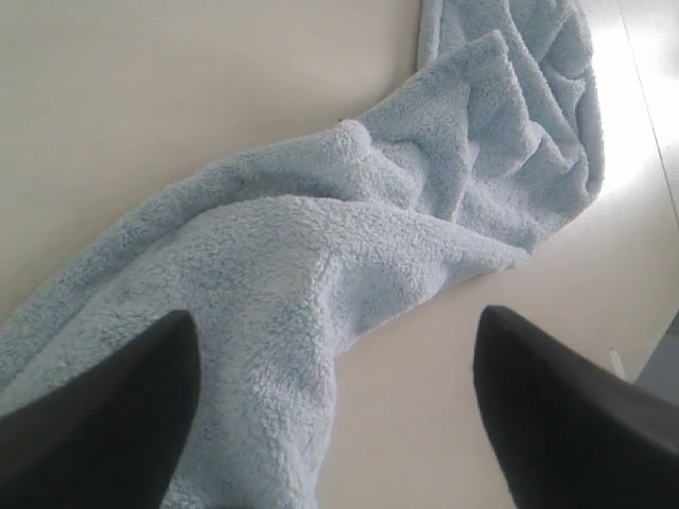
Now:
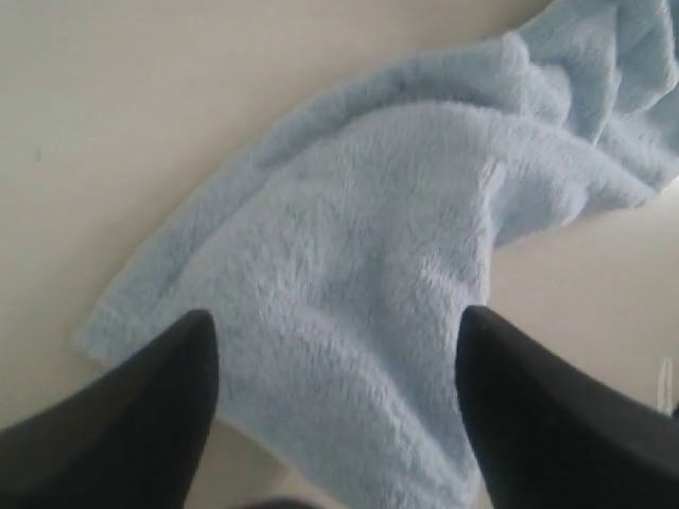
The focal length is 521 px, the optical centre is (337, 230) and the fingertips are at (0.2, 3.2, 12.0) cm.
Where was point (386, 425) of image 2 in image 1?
out of view
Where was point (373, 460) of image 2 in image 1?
out of view
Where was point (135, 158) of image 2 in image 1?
out of view
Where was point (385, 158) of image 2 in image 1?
[217, 262]
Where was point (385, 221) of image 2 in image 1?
[220, 331]
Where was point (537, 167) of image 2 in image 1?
[377, 252]
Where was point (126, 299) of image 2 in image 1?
out of view
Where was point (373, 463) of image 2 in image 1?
out of view
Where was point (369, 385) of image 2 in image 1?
out of view
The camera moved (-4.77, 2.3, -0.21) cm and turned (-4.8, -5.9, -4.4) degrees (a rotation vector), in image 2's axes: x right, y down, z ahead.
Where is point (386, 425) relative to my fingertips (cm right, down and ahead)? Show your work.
Match in image 1: out of view, so can't triangulate
Depth ≈ 18.4 cm
Right of the camera = (x − centre x) × depth / focal length = (386 − 337) × 18.4 / 521 = 1.7 cm
Down from the camera = (y − centre y) × depth / focal length = (425 − 230) × 18.4 / 521 = 6.9 cm
From the fingertips = (right, down, depth) − fingertips = (1.7, 6.9, 18.4) − (0.2, 3.2, 12.0) = (1.5, 3.7, 6.4) cm
Between the fingers? no
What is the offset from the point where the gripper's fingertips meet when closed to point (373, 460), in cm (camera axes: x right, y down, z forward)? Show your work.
Match in image 1: out of view, so can't triangulate
Depth ≈ 18.4 cm
Right of the camera = (x − centre x) × depth / focal length = (373 − 337) × 18.4 / 521 = 1.3 cm
Down from the camera = (y − centre y) × depth / focal length = (460 − 230) × 18.4 / 521 = 8.1 cm
From the fingertips = (right, down, depth) − fingertips = (1.3, 8.1, 18.4) − (0.2, 3.2, 12.0) = (1.1, 4.9, 6.4) cm
Between the fingers? no
